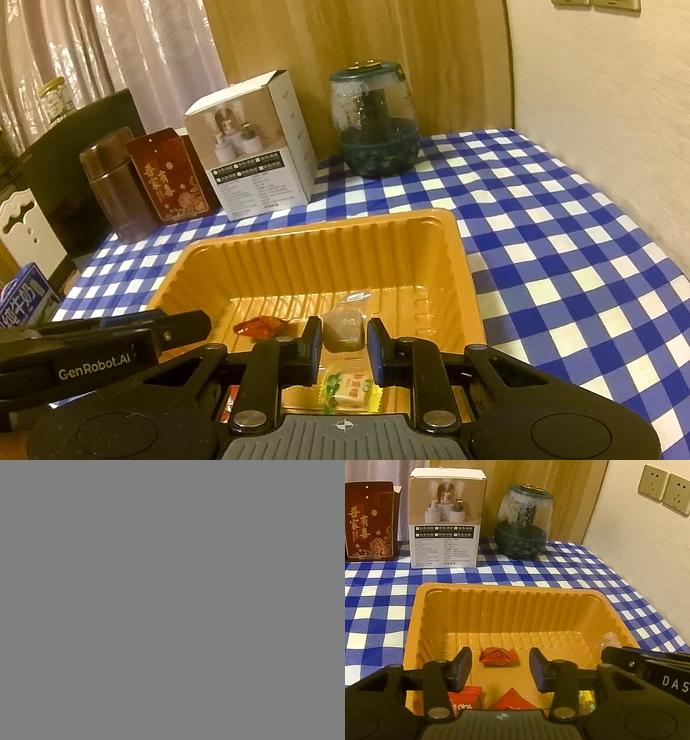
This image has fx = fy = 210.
range the orange plastic tray near [507, 588] to the red wrapped candy near [497, 656]:
91 mm
spatial distance the red gift box near [368, 522] to the white product box near [447, 519]:
157 mm
the red gift box near [368, 522] camera distance:
309 mm
